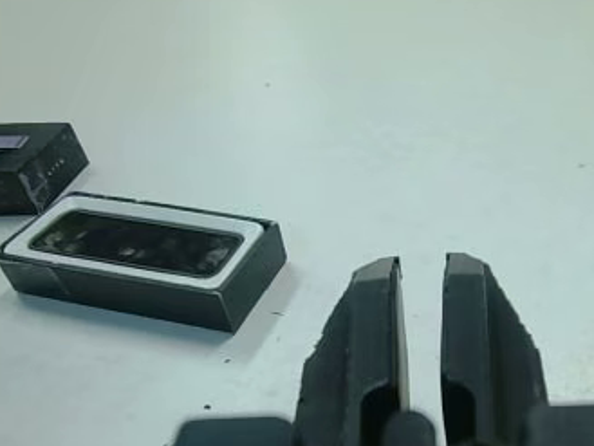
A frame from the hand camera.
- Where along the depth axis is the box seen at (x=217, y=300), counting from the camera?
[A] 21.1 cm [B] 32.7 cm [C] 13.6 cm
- A
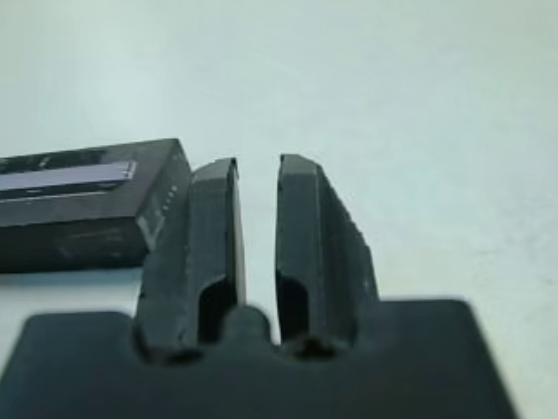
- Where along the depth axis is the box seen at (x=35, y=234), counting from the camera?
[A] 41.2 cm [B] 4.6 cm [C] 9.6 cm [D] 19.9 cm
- D
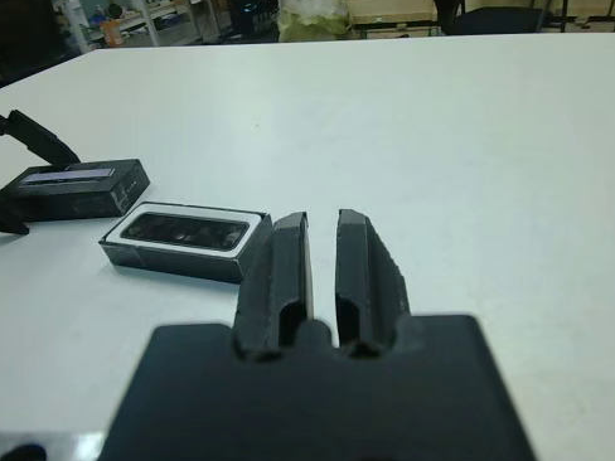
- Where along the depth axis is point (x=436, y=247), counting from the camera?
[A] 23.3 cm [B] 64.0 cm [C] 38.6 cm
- A
